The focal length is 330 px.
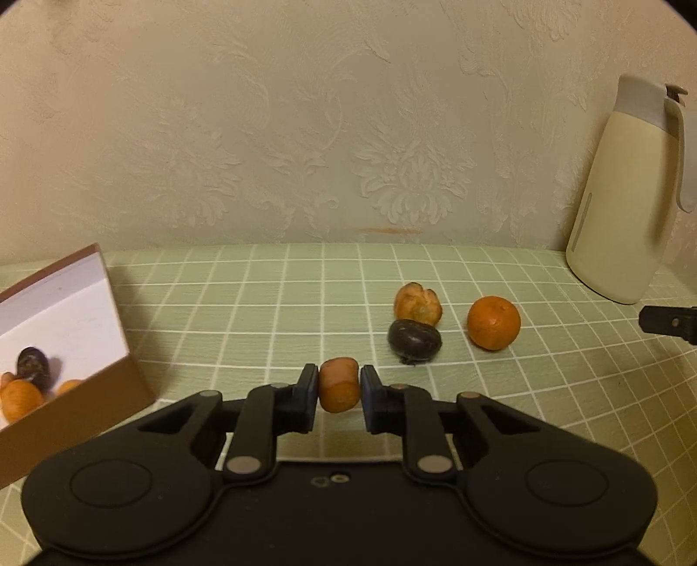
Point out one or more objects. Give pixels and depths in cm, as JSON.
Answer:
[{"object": "dark round fruit", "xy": [414, 341], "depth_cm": 21.0}, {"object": "orange tangerine", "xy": [493, 322], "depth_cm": 22.0}, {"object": "tan split fruit", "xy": [418, 304], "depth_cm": 23.5}, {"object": "brown box", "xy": [79, 392], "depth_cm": 13.8}, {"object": "green checked tablecloth", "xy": [262, 314], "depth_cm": 26.7}]

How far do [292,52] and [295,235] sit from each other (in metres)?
0.214

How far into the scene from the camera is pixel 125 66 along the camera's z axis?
0.769ft

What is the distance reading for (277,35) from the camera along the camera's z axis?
24.4cm

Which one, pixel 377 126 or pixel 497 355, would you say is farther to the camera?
pixel 377 126

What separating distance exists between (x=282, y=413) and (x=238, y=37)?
0.347 metres

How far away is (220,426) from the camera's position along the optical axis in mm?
87

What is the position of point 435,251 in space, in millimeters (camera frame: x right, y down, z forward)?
(106, -52, 354)

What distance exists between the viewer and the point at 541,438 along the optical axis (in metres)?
0.063

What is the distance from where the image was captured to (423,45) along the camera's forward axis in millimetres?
255

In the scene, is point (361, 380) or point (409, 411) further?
point (361, 380)

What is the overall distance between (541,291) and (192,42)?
0.461m

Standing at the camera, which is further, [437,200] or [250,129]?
[437,200]

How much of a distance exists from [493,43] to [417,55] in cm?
9.5

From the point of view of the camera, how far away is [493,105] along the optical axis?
293 mm

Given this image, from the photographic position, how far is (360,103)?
29.6cm

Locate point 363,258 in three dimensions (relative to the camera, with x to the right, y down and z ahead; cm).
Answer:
(2.3, -4.1, 33.7)

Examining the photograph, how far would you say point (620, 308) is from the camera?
285 mm
